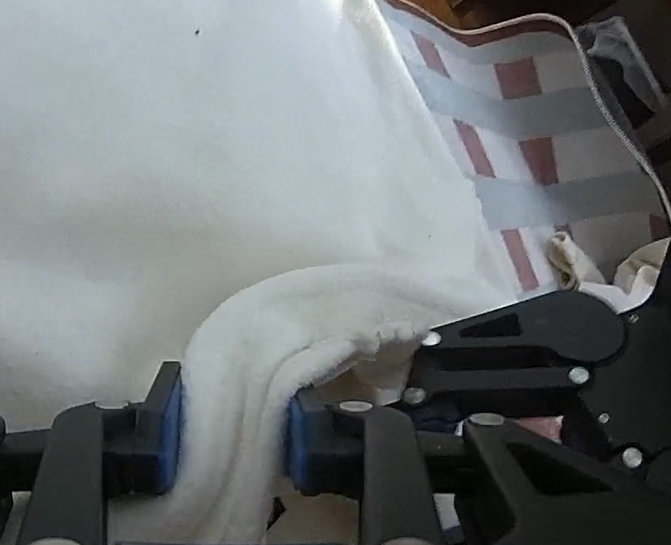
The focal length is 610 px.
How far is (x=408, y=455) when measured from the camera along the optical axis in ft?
0.293

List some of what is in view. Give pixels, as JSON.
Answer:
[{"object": "checked mat", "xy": [504, 118]}]

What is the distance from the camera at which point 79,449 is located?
0.275ft

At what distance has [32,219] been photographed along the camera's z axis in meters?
0.162

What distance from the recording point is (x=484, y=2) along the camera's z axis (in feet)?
3.299
